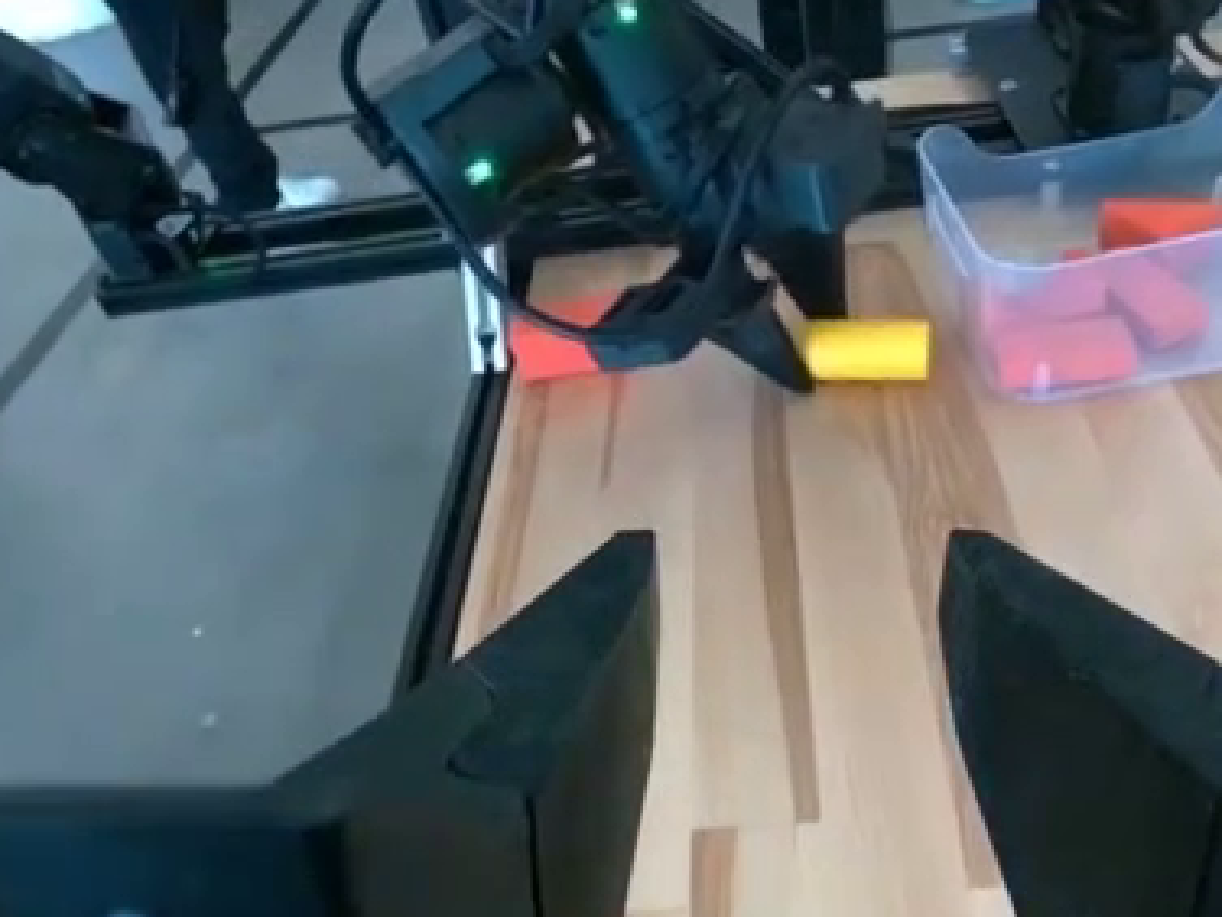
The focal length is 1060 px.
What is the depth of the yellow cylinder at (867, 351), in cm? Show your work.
Actual size ≈ 5.8 cm
Edges: (807, 351), (931, 351)
Apparent size = 931 - 807 = 124 px
Depth = focal length × actual size / apparent size = 1060 × 5.8 / 124 = 49.6 cm
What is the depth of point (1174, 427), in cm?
46.0
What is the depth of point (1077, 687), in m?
0.07
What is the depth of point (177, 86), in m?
2.27
